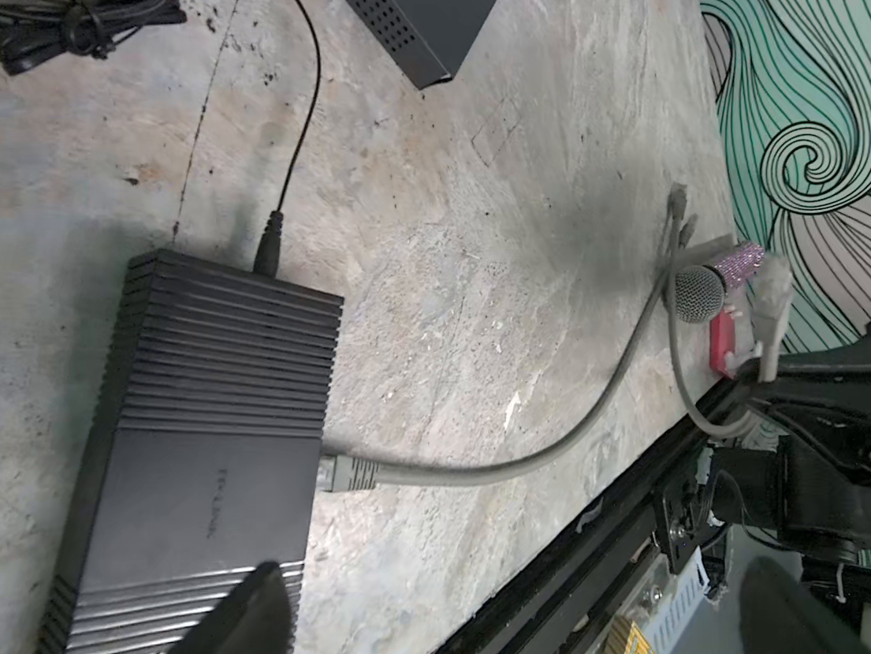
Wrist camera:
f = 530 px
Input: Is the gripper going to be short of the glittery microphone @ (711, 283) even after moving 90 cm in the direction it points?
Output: No.
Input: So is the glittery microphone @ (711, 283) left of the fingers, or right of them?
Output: Right.
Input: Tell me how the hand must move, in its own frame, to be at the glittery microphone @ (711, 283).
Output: Right: 18.2 cm, down: 13.0 cm, forward: 35.9 cm.
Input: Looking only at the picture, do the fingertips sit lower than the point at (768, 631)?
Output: No.
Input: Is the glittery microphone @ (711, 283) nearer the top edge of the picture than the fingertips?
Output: Yes.
